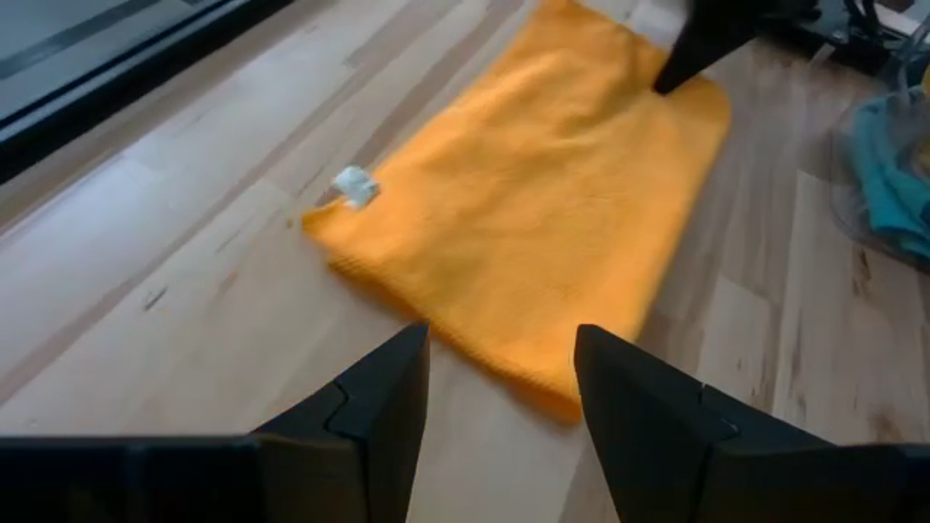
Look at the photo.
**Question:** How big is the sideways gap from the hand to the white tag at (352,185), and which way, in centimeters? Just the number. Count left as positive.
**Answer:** +7.8

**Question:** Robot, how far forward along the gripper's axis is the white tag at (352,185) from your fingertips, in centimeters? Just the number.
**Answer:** 17.4

